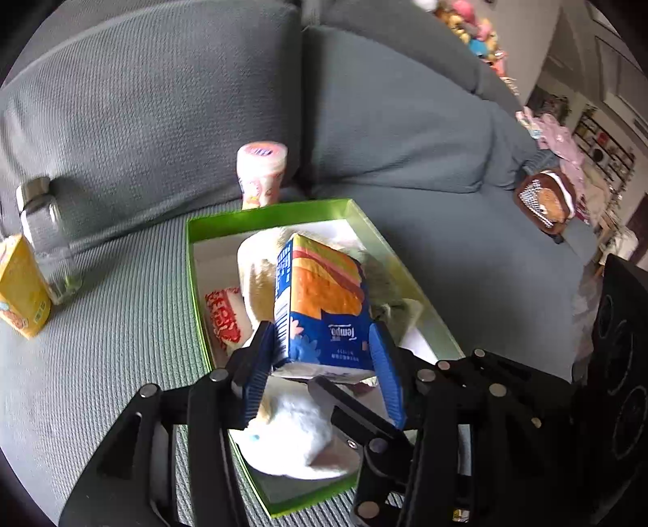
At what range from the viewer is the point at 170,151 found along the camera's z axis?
10.09 inches

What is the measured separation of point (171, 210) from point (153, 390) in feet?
1.077

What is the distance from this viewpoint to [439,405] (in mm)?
61

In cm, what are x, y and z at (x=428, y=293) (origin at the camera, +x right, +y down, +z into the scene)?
(15.5, 4.2, 34.4)

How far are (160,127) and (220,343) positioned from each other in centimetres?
27.5

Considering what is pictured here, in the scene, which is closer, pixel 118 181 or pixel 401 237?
pixel 118 181

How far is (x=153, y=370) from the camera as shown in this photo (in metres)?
0.188

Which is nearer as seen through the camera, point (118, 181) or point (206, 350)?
point (206, 350)

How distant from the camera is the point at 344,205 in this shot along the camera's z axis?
0.309 metres

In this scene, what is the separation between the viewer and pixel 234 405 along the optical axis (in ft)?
0.223

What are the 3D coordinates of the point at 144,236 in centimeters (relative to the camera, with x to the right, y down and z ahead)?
(-26.9, -4.2, 29.9)

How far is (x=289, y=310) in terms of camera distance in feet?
0.342

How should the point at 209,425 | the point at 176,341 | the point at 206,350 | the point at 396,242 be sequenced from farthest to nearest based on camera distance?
1. the point at 396,242
2. the point at 176,341
3. the point at 206,350
4. the point at 209,425

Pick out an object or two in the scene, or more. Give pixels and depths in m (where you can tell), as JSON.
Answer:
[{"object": "grey sofa", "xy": [122, 101]}, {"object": "green box", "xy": [259, 213], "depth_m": 0.263}]

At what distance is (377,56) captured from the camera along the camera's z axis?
1.189 ft

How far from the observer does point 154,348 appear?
204 mm

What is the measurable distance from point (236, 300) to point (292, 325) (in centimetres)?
13.7

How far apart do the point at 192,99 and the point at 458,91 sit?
0.675m
